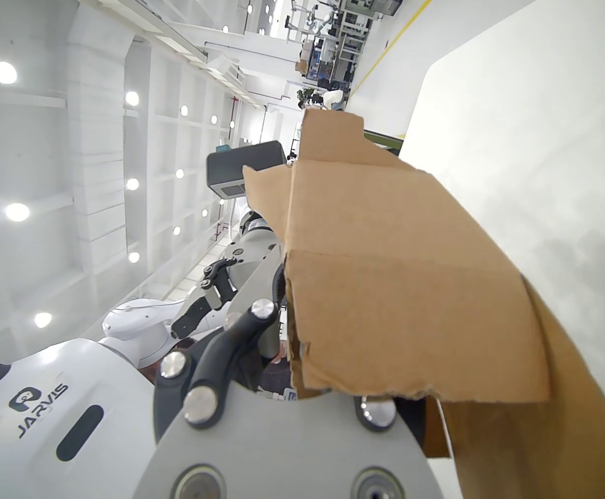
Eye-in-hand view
Operator: Give me the range from the camera to the carton at pixel column 386, row 298. (Unit: cm)
Robot: About 8 centimetres.
Operator: Would you say the spot at column 497, row 233 lies more than 10 centimetres from where the camera is? Reply YES or NO.
Robot: YES.
Operator: What's the distance to the spot at column 73, row 228 from the camera position (cm)?
Robot: About 361 centimetres.
